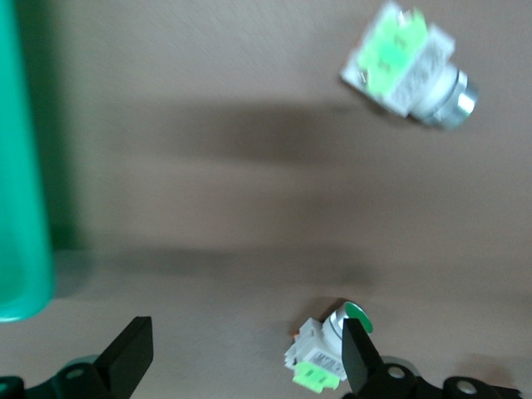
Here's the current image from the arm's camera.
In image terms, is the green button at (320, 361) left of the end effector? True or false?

False

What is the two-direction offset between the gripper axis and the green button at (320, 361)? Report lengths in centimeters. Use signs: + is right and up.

4.5, -4.9

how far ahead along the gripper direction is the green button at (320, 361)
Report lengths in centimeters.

4.9

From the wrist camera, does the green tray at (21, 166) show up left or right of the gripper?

left

